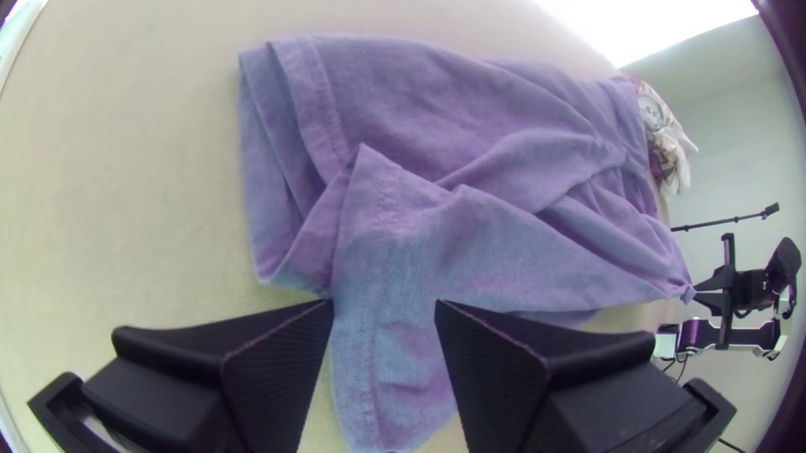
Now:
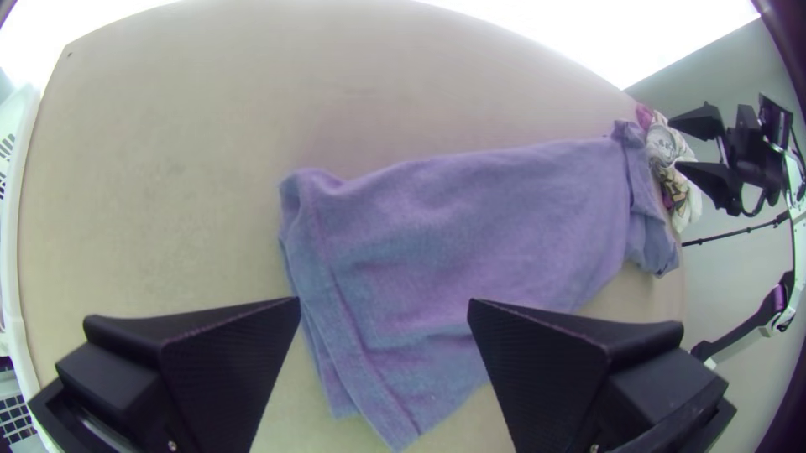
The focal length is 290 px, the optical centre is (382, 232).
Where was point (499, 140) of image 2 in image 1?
[476, 42]
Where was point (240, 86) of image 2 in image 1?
out of view
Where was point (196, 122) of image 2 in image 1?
out of view
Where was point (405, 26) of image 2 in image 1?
out of view
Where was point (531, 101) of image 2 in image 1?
[511, 27]
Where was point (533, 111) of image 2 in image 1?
[513, 35]
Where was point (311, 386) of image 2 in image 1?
[241, 242]
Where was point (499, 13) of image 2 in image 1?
out of view
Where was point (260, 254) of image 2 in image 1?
[213, 88]
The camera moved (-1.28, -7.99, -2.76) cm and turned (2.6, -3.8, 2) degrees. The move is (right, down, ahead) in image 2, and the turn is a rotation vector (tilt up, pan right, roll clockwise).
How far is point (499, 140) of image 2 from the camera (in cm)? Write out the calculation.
In image 1: (476, 42)
Lens distortion: too large to triangulate
Depth by eye ≈ 23.7 cm
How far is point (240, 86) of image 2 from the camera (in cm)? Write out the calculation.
In image 1: out of view, so can't triangulate
Depth by eye ≈ 16.7 cm
